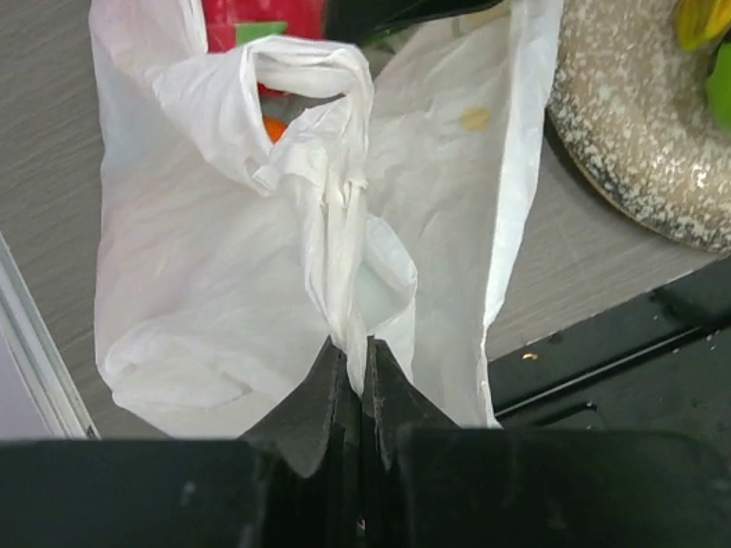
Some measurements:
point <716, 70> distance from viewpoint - 29 cm
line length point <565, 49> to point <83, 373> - 40 cm
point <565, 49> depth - 34 cm
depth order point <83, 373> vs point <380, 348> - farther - point <83, 373>
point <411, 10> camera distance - 22 cm
